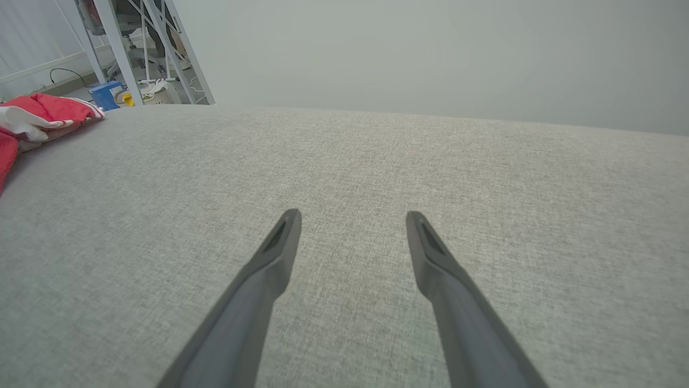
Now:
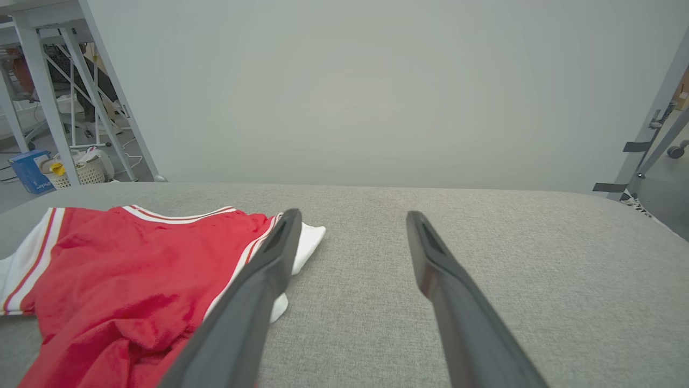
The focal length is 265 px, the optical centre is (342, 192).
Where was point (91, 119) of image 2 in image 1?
[162, 55]
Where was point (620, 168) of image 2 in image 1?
out of view
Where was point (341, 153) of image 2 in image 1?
[438, 75]
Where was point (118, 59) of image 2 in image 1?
out of view
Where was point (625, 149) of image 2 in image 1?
out of view
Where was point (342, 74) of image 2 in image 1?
out of view
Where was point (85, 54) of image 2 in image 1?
out of view
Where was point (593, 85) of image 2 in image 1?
out of view
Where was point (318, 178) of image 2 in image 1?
[400, 111]
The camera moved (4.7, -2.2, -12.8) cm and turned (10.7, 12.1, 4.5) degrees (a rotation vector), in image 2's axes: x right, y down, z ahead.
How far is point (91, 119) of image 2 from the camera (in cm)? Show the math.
Same point in image 1: (162, 55)
Lens distortion: too large to triangulate
Depth ≈ 184.2 cm
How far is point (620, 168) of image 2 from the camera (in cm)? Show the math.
Same point in image 1: out of view, so can't triangulate
Depth ≈ 48.4 cm
